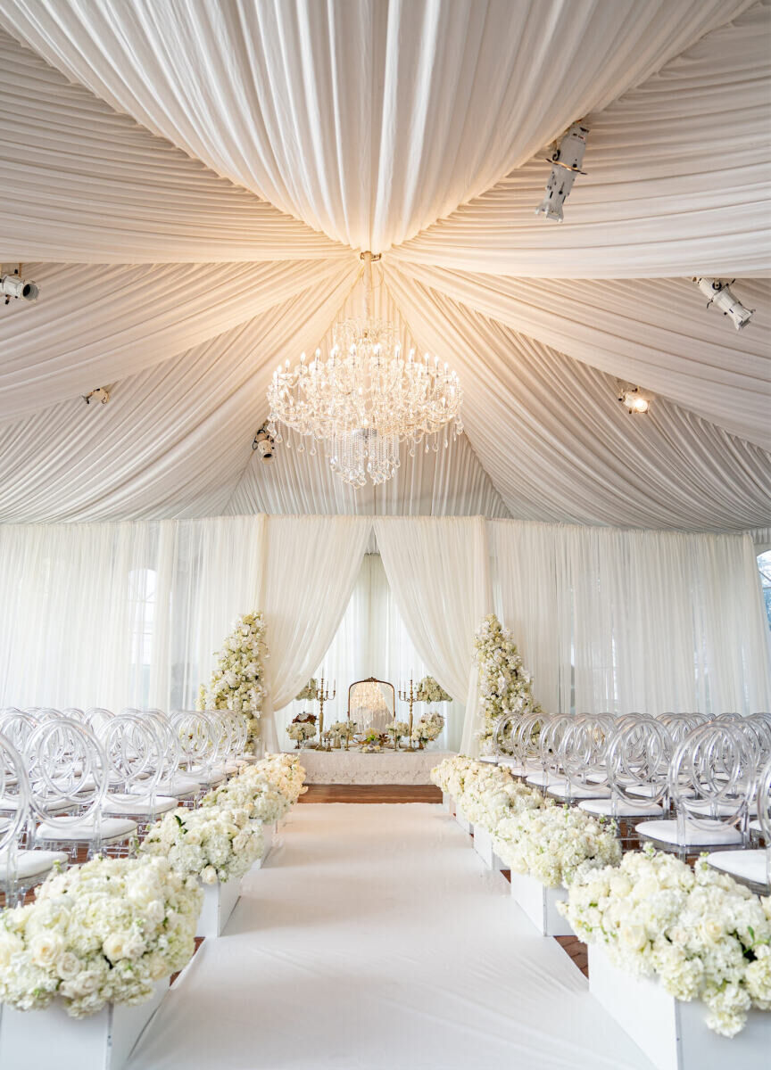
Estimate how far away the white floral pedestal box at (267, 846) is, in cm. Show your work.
Endpoints: (267, 825), (260, 867)
Real size ~ 35.1 cm
Size in the image = sqrt((267 - 260)**2 + (867 - 825)**2) = 43 px
Focal length ~ 760 px
Distance = focal length * real size / size in the image = 760 * 35.1 / 43 = 620.4 cm
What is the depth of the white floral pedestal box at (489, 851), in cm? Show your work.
Endpoints: (476, 826), (498, 871)
Real size ~ 37.3 cm
Size in the image = sqrt((498 - 476)**2 + (871 - 826)**2) = 50 px
Distance = focal length * real size / size in the image = 760 * 37.3 / 50 = 567.0 cm
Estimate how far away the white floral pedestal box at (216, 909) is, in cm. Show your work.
Endpoints: (220, 882), (214, 938)
Real size ~ 29.4 cm
Size in the image = sqrt((220 - 214)**2 + (938 - 882)**2) = 56 px
Distance = focal length * real size / size in the image = 760 * 29.4 / 56 = 399.0 cm
